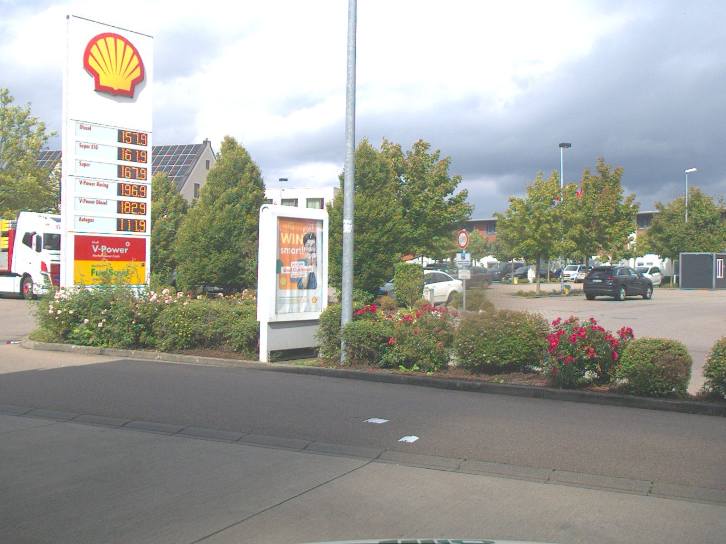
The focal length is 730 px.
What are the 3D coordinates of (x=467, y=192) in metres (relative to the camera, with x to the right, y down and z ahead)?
(4.65, -3.35, 32.35)

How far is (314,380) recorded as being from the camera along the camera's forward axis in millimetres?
10758

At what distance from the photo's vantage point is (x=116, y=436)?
7340mm

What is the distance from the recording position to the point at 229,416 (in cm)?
798

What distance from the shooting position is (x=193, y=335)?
1355 centimetres

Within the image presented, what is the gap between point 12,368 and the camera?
1234 centimetres

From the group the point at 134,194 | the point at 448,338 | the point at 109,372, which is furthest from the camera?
the point at 134,194

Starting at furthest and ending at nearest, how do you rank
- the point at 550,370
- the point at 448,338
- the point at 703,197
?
the point at 703,197 → the point at 448,338 → the point at 550,370

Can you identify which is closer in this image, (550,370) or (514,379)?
(550,370)

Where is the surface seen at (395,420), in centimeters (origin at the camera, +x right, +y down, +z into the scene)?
(35, 151, 781)

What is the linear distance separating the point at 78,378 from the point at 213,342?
3109mm

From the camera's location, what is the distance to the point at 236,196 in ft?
107

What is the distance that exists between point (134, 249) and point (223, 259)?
46.8ft

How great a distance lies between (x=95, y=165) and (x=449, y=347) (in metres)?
10.5

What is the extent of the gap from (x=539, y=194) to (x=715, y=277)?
59.9 ft

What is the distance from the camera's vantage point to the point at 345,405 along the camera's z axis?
870 centimetres

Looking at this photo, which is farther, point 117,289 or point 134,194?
point 134,194

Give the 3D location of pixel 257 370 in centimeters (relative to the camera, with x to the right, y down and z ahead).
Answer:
(-170, 151, 1189)

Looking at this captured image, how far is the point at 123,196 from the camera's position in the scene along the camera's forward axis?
1770 cm

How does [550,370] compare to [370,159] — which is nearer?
[550,370]

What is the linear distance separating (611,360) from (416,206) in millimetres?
20236

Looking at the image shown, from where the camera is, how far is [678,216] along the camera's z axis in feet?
166

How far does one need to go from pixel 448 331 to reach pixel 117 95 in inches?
433
